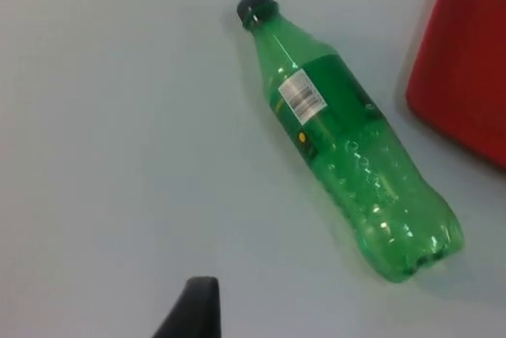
1. Disregarding distance from the camera, which is smaller: the barcode label or the green bottle?
barcode label
2. The green bottle stays where it is. Does the barcode label need to move up or down in the image to get there?
down
3. To drag the red tray at <475, 80> across to the green bottle, does it go up or down in the image?
down
4. To bring the barcode label to the red tray at <475, 80>, should the robot move it toward the left or the right side of the image?
right
5. If the robot picked up the green bottle, which horizontal direction would it need to carry it to reach the barcode label?
left
